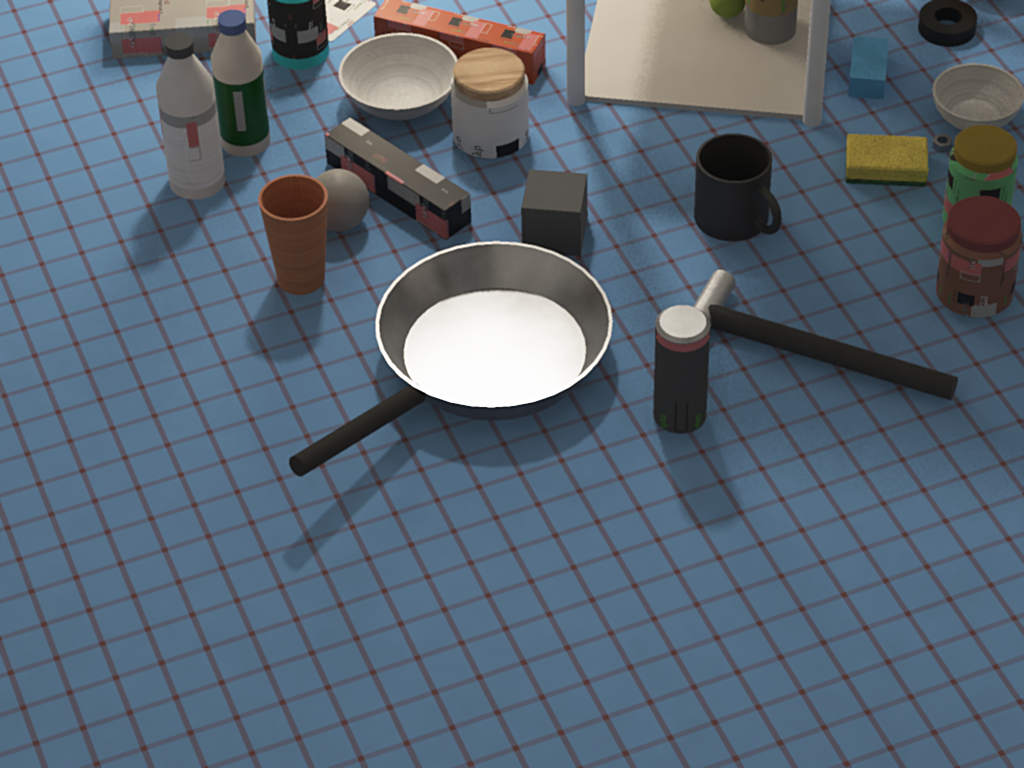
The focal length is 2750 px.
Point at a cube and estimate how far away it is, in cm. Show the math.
Pixel: (555, 211)
Edge pixels: (551, 250), (557, 171)
Span in the image = √((557 - 551)² + (250 - 171)²) = 79 px
Physical span ≈ 8.4 cm
Distance = focal length · physical span / span in the image = 2750 · 8.4 / 79 = 292.4 cm
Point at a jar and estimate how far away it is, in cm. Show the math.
Pixel: (979, 257)
Edge pixels: (972, 316), (987, 196)
Span in the image = √((987 - 972)² + (316 - 196)²) = 121 px
Physical span ≈ 12.4 cm
Distance = focal length · physical span / span in the image = 2750 · 12.4 / 121 = 281.8 cm
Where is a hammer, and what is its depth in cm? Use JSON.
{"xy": [816, 343], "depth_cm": 278.1}
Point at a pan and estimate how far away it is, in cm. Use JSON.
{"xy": [481, 338], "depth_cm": 282.4}
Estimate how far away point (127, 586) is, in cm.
260.3
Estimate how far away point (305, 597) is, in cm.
258.9
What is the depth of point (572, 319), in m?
2.841
